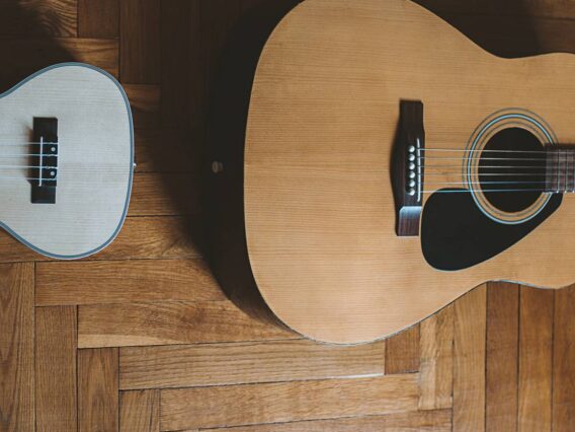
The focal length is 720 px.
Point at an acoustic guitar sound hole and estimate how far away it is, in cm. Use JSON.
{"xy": [512, 170], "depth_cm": 85.8}
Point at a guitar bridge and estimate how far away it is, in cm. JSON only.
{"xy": [408, 168], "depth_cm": 79.6}
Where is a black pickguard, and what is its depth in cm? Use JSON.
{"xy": [469, 230], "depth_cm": 84.1}
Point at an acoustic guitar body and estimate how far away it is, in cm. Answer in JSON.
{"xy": [355, 172], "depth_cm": 79.9}
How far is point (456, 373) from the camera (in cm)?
98.6
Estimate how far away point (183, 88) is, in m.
0.909
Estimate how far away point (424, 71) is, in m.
0.829
